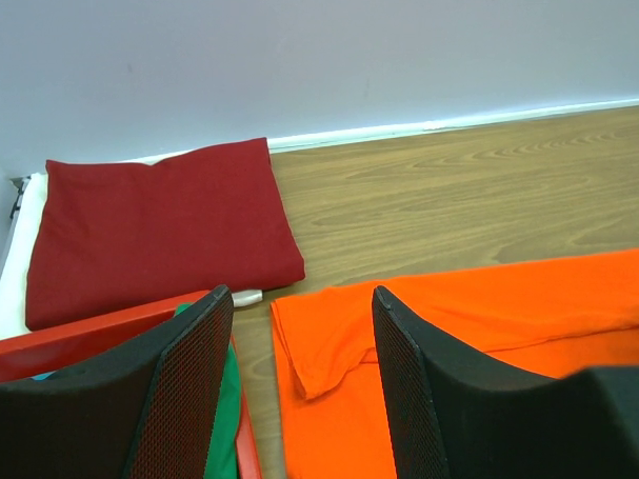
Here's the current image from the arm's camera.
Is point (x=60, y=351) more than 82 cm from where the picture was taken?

no

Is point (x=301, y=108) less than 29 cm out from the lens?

no

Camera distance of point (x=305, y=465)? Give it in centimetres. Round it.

34

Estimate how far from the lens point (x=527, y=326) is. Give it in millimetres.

423

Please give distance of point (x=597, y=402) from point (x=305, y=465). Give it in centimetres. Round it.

36

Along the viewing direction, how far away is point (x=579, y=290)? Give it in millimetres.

453

